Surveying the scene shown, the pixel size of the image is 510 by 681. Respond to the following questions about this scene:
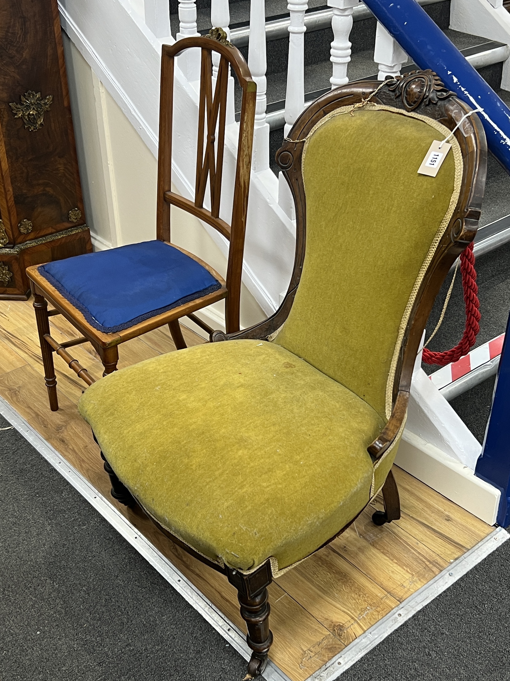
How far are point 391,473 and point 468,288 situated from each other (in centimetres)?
48

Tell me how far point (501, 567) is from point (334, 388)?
24.6 inches

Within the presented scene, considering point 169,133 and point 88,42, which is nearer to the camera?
point 169,133

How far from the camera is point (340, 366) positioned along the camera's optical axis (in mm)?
1576

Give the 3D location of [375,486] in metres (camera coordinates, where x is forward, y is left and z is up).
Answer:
(1.47, -0.25, -0.31)

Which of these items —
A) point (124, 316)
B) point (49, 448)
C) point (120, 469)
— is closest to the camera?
point (120, 469)

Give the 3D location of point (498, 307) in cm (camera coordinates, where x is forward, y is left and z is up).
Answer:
(221, -77, 11)

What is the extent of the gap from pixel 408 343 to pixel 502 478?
1.76 feet

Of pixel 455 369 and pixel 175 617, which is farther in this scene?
pixel 455 369

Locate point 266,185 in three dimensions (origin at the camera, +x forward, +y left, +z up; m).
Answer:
(2.02, -0.03, 0.45)

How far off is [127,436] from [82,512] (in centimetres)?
54

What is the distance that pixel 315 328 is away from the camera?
1.62 meters

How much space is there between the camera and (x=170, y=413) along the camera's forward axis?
145cm

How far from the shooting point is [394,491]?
5.71 feet

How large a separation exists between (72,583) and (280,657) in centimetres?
53

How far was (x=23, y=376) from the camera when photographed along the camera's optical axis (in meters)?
2.37

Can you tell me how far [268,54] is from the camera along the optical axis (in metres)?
2.36

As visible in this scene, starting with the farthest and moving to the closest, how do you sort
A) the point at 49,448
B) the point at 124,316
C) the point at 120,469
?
1. the point at 49,448
2. the point at 124,316
3. the point at 120,469

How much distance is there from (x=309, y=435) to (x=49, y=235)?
70.5 inches

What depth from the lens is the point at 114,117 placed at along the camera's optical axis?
98.5 inches

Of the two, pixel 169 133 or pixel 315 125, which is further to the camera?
pixel 169 133

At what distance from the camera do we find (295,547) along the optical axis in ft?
4.24

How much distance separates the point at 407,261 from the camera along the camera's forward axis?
4.60ft
